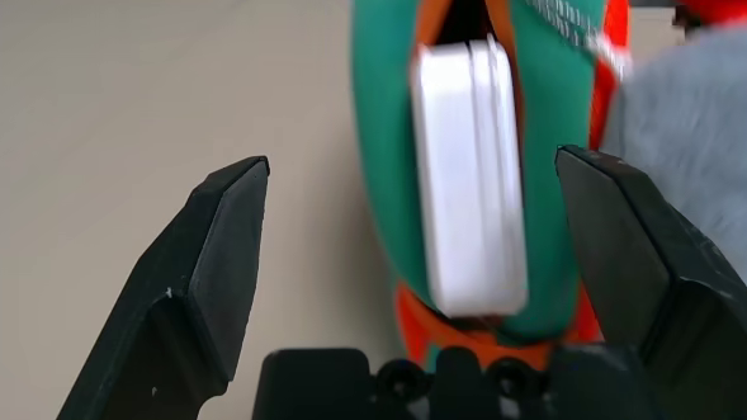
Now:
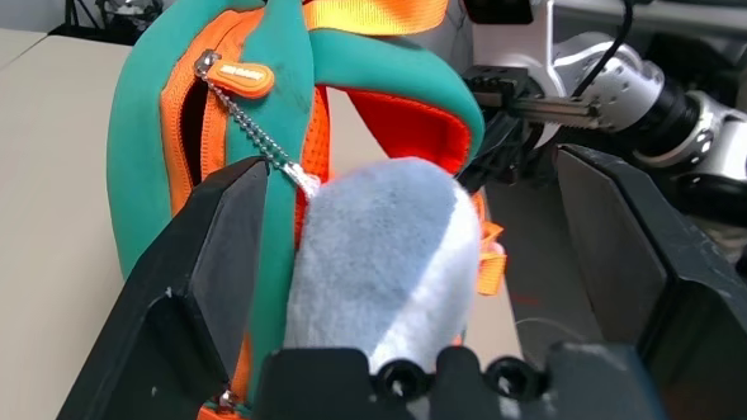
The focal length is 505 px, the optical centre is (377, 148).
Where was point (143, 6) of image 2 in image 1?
out of view
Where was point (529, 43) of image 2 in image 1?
out of view
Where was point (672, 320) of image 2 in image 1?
on the gripper
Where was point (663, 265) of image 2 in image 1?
on the gripper
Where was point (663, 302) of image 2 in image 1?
on the gripper
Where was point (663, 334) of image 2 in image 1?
on the gripper
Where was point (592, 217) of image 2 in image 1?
on the gripper
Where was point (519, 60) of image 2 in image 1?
out of view
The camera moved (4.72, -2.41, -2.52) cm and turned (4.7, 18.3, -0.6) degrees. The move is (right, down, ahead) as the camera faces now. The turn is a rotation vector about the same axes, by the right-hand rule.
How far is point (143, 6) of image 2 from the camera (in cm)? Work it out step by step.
Same point in image 1: out of view, so can't triangulate
Estimated depth ≈ 225.4 cm
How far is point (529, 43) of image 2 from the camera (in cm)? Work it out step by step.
Same point in image 1: out of view, so can't triangulate
Estimated depth ≈ 30.1 cm
